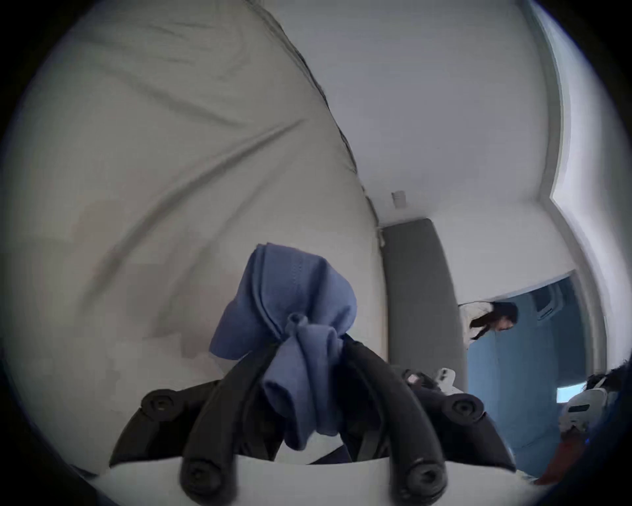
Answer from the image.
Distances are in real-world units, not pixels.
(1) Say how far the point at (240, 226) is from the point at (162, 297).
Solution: ~13.5 centimetres
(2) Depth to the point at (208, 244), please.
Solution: ~18.6 centimetres
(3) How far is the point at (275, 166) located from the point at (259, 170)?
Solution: ~5.3 centimetres
